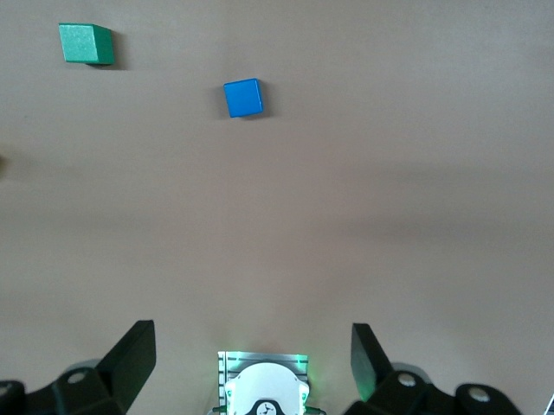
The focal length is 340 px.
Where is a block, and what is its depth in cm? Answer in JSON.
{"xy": [85, 41], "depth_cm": 46.5}
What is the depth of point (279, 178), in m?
0.585
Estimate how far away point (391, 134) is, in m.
0.558
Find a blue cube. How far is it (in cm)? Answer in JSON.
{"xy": [243, 94], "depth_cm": 49.5}
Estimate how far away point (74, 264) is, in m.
0.647
